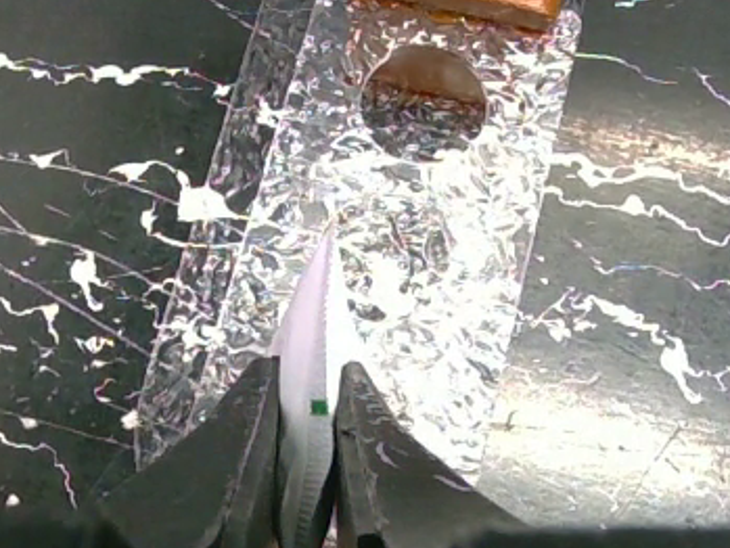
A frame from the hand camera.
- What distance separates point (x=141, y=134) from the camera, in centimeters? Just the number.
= 30.1
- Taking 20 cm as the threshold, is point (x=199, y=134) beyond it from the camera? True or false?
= true
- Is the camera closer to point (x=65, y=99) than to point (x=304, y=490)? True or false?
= false
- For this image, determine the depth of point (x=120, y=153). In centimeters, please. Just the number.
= 29.9
